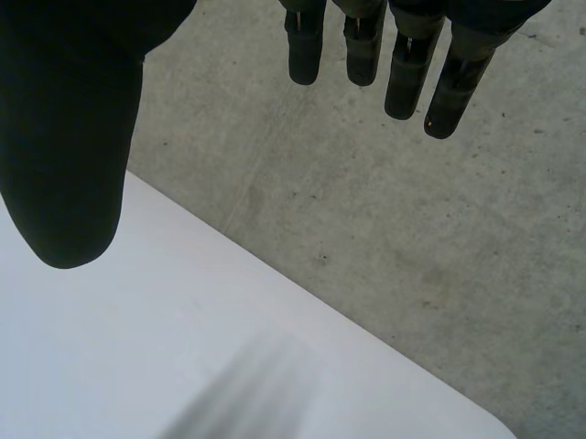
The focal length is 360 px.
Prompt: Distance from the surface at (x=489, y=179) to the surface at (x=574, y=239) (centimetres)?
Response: It comes to 16 centimetres.

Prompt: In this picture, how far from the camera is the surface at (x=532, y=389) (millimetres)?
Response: I'd say 611 millimetres.

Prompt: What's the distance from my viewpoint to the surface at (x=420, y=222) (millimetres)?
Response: I'd say 639 millimetres.

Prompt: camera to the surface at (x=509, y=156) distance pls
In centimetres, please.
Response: Its depth is about 58 centimetres.

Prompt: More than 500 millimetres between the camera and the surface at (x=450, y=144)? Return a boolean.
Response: True

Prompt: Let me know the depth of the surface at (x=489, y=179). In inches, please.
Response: 23 inches or so.

